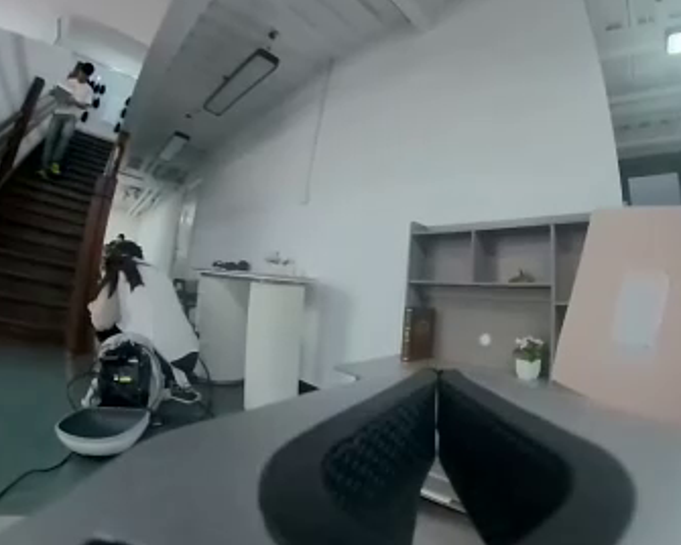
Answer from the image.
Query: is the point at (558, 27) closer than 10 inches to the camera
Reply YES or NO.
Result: NO
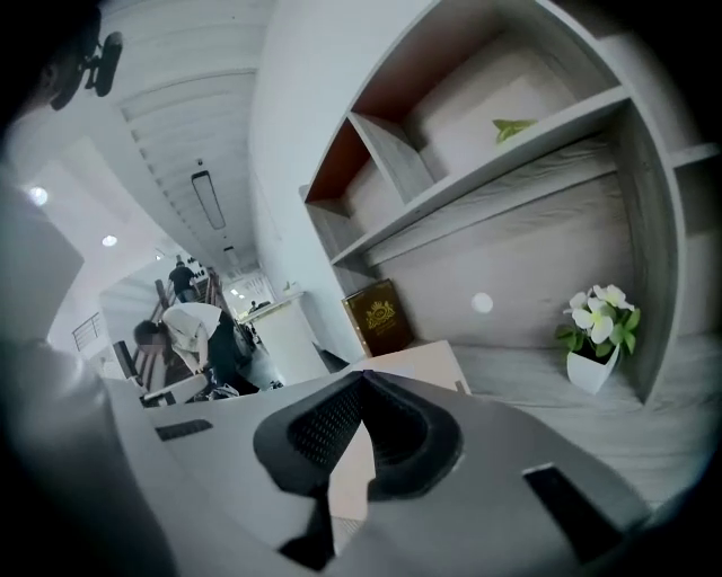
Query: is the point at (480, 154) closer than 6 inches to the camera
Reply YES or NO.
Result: NO
